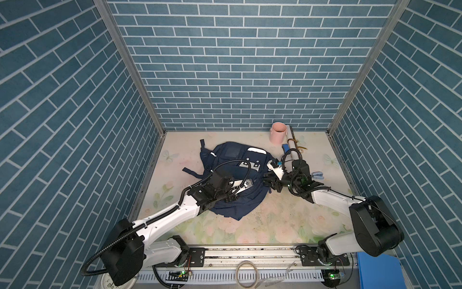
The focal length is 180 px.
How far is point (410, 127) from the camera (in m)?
0.687
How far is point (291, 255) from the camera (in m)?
0.768
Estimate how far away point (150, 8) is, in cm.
73.3
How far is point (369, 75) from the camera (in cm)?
92.2
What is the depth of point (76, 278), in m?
0.608
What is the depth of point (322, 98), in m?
1.066
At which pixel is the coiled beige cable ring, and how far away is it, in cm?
(256, 283), 68.0 cm
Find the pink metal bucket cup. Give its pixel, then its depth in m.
(278, 131), 1.096 m
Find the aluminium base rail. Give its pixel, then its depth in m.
(243, 266), 0.734 m
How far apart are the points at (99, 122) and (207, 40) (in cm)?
57.9
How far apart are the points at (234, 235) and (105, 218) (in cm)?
55.2
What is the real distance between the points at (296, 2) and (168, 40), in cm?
58.0
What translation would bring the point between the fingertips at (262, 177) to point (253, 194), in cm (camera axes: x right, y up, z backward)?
-4.4, -7.5, 3.3
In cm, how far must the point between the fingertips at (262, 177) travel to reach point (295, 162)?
19.5
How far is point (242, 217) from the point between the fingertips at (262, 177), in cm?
21.5
